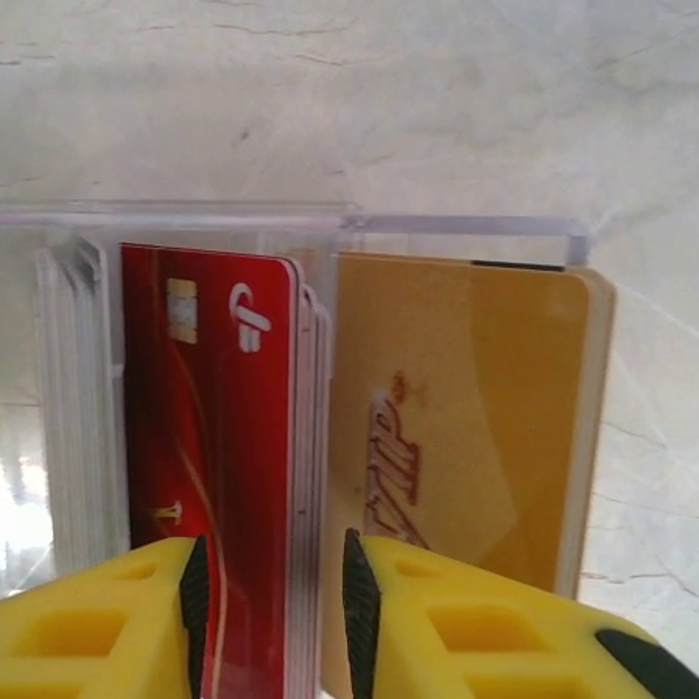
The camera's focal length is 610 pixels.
Poking the gold card at 467,389 so it moves toward the image's vertical centre line: left or right side?
(a) left (b) right
-> (b)
Would moving the red card at 207,316 a bit to the right, as the camera sees it, bring it sideways closer to the gold card at 467,389?
(a) no (b) yes
-> (b)
